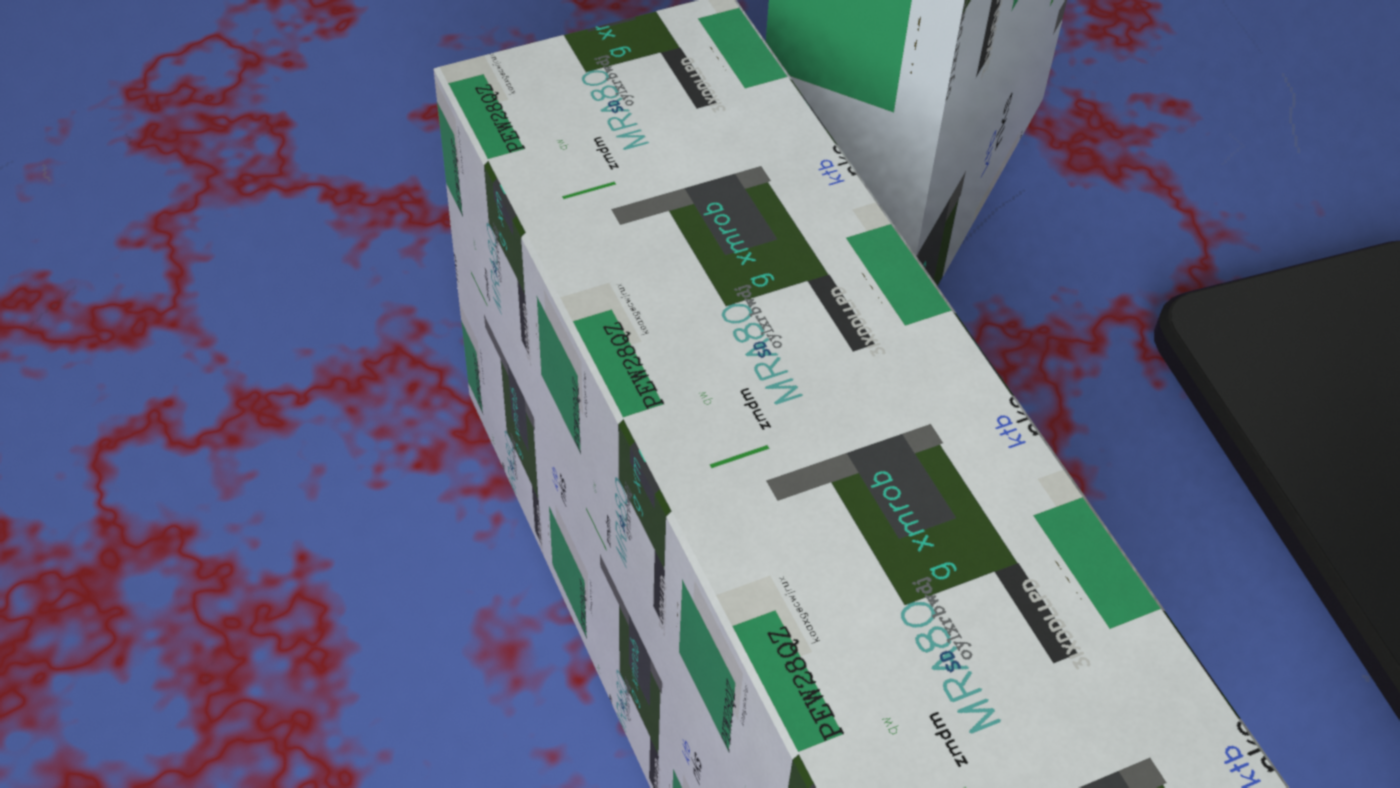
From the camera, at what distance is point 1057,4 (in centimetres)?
38.1

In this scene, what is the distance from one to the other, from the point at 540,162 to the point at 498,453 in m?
0.085

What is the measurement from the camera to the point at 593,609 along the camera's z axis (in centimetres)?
29.9

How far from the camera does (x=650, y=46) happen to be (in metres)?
0.290

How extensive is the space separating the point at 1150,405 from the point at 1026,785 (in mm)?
164

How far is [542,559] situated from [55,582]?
8.9cm

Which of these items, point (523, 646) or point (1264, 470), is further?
point (1264, 470)

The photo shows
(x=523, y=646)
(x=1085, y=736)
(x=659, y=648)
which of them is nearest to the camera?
(x=1085, y=736)

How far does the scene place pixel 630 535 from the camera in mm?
255

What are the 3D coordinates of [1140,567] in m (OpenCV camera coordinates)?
(0.084, 0.033, 0.333)

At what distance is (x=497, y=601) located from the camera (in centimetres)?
32.3

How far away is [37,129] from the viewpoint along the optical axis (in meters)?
0.397

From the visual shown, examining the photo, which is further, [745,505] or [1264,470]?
[1264,470]

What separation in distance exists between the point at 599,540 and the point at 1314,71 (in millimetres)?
244

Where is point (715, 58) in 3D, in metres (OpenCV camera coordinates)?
(0.003, -0.055, 0.289)

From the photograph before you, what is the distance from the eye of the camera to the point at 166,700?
308 mm

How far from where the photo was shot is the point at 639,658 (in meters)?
0.276

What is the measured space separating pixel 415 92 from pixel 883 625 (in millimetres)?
231

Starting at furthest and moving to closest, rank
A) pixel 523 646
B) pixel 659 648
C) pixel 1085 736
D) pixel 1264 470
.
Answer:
pixel 1264 470
pixel 523 646
pixel 659 648
pixel 1085 736

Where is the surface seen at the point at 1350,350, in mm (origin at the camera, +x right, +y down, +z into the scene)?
(133, -9, 358)

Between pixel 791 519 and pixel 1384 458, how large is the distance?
16.3cm

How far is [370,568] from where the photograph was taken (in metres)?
0.327
